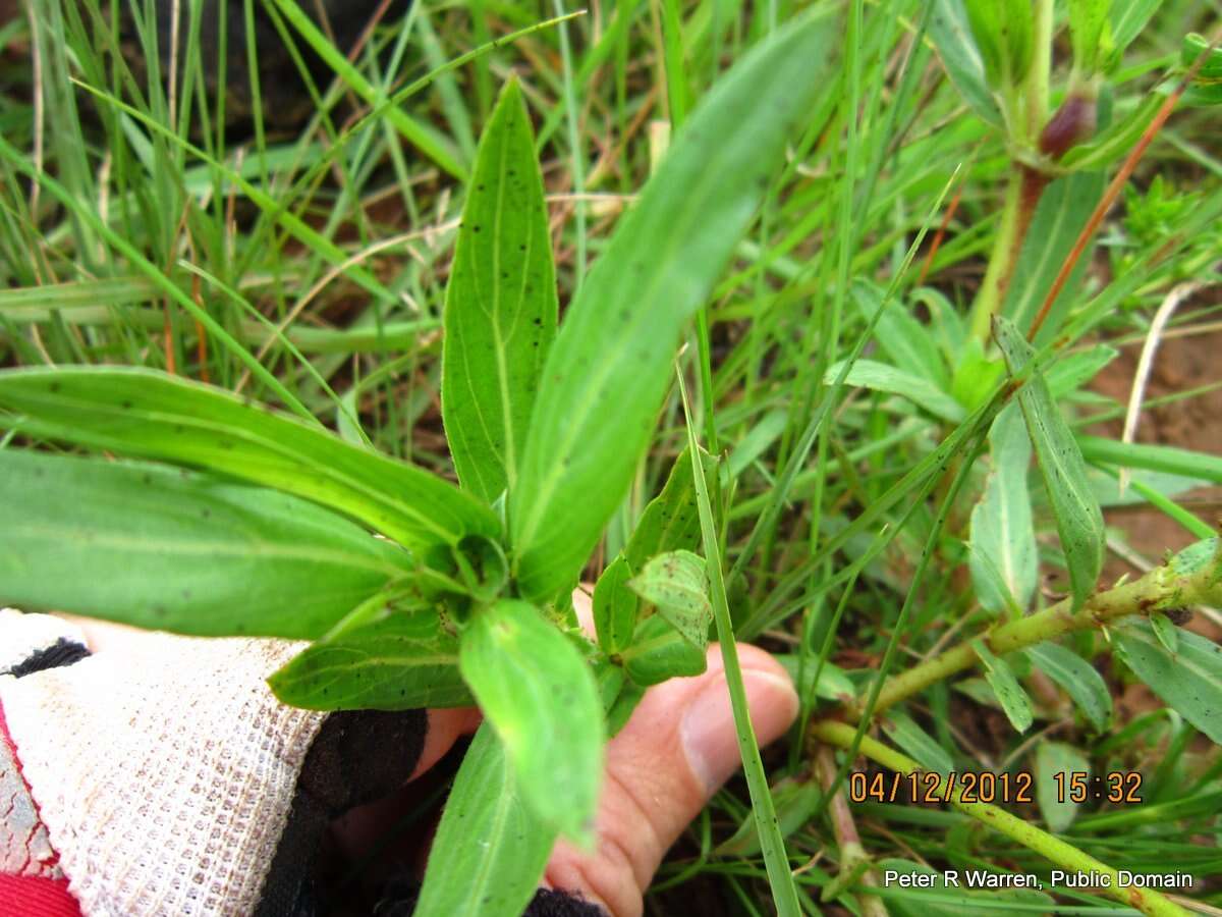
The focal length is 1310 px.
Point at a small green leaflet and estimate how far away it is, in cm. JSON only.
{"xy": [650, 304], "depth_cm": 14.3}
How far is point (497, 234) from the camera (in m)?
0.166
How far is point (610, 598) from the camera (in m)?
0.188
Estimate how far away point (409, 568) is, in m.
0.166
